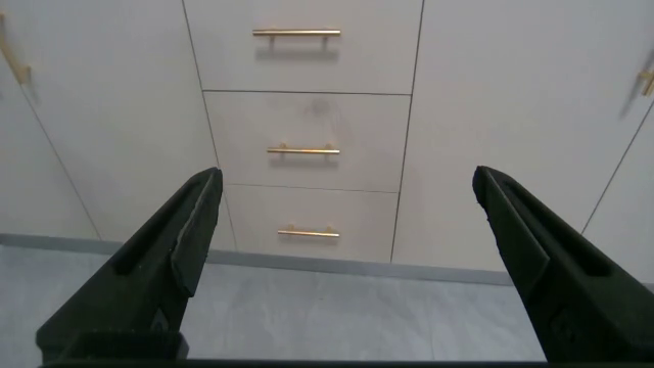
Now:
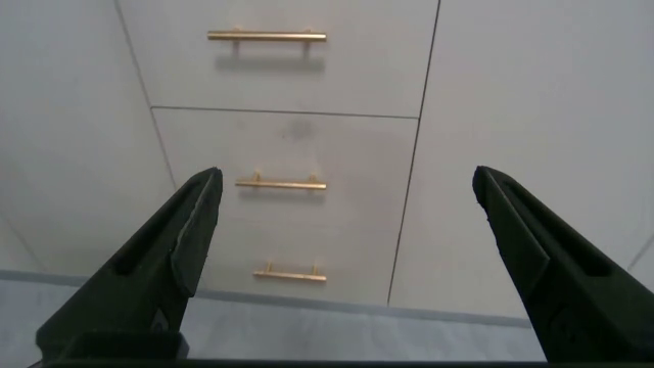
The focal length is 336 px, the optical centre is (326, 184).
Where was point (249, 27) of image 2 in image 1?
[283, 26]
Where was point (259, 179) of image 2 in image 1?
[285, 147]
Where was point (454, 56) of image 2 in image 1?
[434, 45]
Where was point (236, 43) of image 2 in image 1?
[272, 38]
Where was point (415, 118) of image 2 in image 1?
[408, 94]
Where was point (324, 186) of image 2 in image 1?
[338, 151]
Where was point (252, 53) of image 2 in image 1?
[284, 46]
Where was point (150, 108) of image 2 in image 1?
[202, 91]
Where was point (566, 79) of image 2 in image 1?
[519, 60]
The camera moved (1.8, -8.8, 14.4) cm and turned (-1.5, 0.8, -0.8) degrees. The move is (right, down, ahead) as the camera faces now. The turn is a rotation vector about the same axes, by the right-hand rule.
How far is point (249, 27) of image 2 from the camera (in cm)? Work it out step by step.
Same point in image 1: (283, 26)
Lens distortion: small
Without the rotation = (283, 26) rotated by (1.5, -0.8, 0.8) degrees = (280, 14)
Parallax in x = 280 − 249 = 31 px
Pixels from centre = 280 − 326 = -46 px
Depth = (focal length × move right − pixels from centre × move ahead) ÷ parallax = (336 × 1.8 − (-46) × 14.4) ÷ 31 = (604.8 − (-662.4)) ÷ 31 = 1267.2 ÷ 31 = 40.9 cm
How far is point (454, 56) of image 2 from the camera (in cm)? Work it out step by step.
Same point in image 1: (434, 45)
Lens distortion: small
Without the rotation = (434, 45) rotated by (1.5, -0.8, 0.8) degrees = (432, 37)
Parallax in x = 432 − 454 = -22 px
Pixels from centre = 432 − 326 = 106 px
Depth = (focal length × move right − pixels from centre × move ahead) ÷ parallax = (336 × 1.8 − 106 × 14.4) ÷ (-22) = (604.8 − 1526.4) ÷ (-22) = -921.6 ÷ (-22) = 41.9 cm
